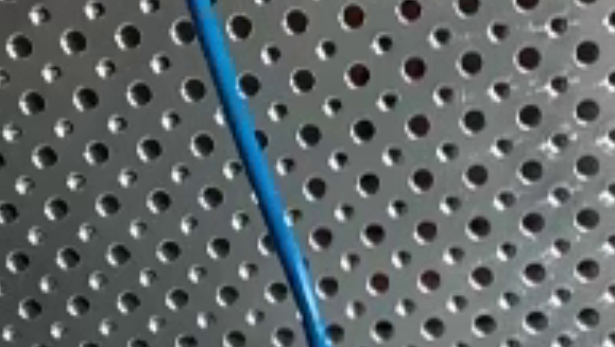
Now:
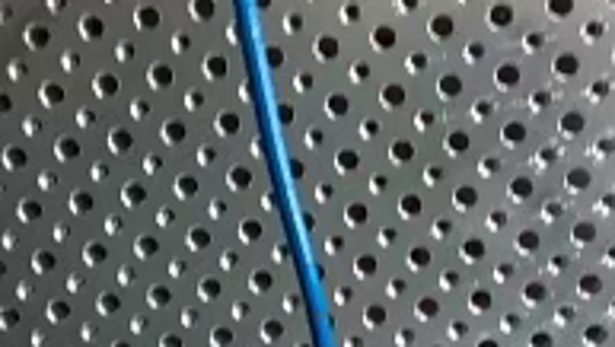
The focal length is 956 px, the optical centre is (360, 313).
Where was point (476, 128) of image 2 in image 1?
[493, 111]
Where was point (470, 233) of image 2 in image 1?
[477, 211]
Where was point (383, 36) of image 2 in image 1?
[409, 12]
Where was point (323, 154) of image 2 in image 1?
[340, 122]
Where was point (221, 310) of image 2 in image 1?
[229, 268]
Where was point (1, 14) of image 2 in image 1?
out of view
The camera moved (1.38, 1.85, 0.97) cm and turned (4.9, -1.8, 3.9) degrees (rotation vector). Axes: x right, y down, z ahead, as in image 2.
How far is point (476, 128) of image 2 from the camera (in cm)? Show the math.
Match in image 1: (493, 111)
Lens distortion: small
Corrected for the turn = (493, 111) rotated by (-4.9, 1.8, -3.9) degrees = (510, 185)
Parallax in y = 185 - 128 = 57 px
Pixels from centre = 185 - 313 = -128 px
Depth = (focal length × move down - pixels from centre × move ahead) / parallax = (956 × 1.85 - (-128) × 0.97) / 57 = (1768.6 - (-124.16)) / 57 = 1892.76 / 57 = 33.2 cm
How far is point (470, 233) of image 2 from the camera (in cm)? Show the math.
Match in image 1: (477, 211)
Lens distortion: small
Corrected for the turn = (477, 211) rotated by (-4.9, 1.8, -3.9) degrees = (502, 284)
Parallax in y = 284 - 233 = 51 px
Pixels from centre = 284 - 313 = -29 px
Depth = (focal length × move down - pixels from centre × move ahead) / parallax = (956 × 1.85 - (-29) × 0.97) / 51 = (1768.6 - (-28.13)) / 51 = 1796.73 / 51 = 35.2 cm
